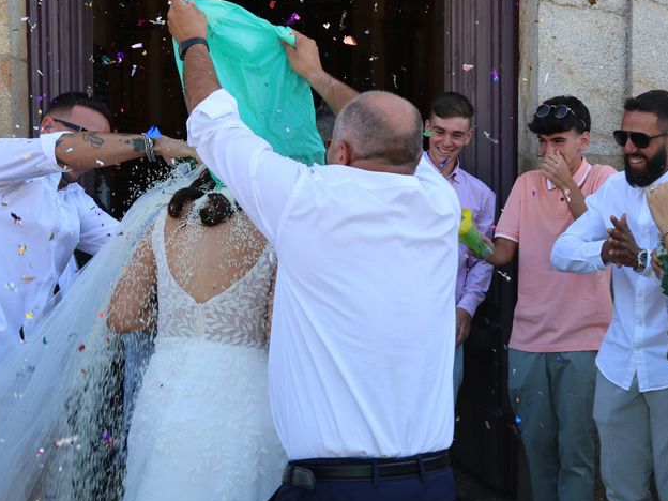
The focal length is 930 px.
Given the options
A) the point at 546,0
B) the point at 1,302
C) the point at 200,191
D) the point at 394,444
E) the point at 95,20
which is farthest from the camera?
the point at 95,20

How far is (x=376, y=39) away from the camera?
10.4 meters

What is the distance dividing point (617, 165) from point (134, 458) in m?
3.36

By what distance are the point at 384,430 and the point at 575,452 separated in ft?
7.90

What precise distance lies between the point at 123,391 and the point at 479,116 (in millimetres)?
2857

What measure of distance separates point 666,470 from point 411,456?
6.08ft

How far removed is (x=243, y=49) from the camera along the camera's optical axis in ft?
11.3

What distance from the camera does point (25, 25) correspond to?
513cm

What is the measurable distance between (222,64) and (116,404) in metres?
1.33

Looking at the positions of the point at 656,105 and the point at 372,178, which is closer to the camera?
the point at 372,178

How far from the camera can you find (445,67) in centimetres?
576

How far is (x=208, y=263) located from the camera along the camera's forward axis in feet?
9.67

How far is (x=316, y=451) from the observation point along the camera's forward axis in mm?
2495

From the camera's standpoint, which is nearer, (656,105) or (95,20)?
(656,105)

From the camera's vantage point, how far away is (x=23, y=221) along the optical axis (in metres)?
3.79

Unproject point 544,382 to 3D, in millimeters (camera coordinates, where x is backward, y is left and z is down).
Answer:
(-4654, -1048, 658)

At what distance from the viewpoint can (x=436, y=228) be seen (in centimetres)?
261

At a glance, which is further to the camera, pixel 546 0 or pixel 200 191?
pixel 546 0

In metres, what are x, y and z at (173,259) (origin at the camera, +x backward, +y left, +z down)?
(-2.97, 0.51, 0.03)

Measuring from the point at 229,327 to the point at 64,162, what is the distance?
104cm

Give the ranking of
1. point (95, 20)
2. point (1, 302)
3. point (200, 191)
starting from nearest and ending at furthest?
point (200, 191), point (1, 302), point (95, 20)

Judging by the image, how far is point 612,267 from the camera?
4.13 meters

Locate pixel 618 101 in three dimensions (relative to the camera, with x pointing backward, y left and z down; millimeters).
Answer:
(-5251, -1597, -839)
